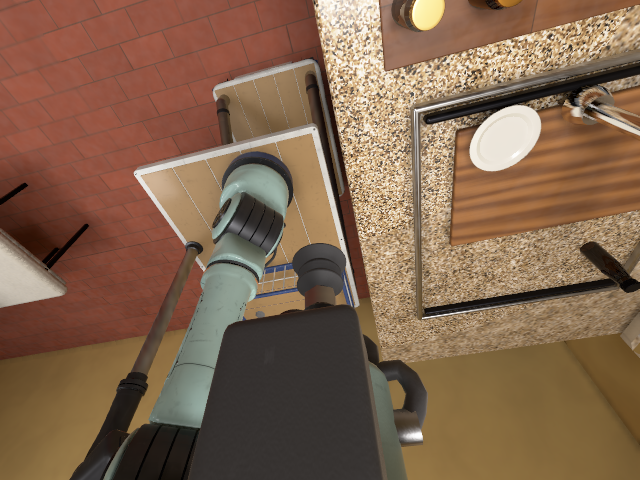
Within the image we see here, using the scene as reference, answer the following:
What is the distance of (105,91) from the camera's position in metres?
1.48

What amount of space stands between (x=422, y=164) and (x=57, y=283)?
2.07 m

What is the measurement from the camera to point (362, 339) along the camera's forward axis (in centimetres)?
6.4

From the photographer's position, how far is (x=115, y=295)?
249.3 cm

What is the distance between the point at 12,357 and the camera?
3.08 meters

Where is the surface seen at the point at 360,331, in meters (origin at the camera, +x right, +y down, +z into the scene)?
(0.009, 0.020, 0.063)

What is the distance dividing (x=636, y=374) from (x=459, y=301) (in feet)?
3.81

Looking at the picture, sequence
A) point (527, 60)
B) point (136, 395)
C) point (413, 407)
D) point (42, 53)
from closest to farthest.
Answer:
1. point (413, 407)
2. point (136, 395)
3. point (527, 60)
4. point (42, 53)

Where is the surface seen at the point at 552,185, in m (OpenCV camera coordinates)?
(0.630, -0.148, 0.795)

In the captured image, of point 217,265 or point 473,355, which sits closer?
point 217,265

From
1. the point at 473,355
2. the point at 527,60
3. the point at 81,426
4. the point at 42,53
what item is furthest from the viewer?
the point at 81,426

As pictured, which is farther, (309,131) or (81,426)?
(81,426)

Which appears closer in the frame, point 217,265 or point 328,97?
point 217,265

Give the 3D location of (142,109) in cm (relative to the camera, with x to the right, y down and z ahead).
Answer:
(-93.1, -68.4, 153.8)

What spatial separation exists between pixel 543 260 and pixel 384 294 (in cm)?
55.6

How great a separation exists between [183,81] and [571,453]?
2.80 meters

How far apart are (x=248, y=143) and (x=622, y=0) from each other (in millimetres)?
784

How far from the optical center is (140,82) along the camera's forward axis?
1.46m

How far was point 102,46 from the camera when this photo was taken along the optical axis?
1.35m

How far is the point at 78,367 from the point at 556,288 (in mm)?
3751

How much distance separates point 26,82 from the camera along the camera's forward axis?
144.0 centimetres

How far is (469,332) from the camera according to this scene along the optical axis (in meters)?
1.30

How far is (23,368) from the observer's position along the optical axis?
294.4 centimetres
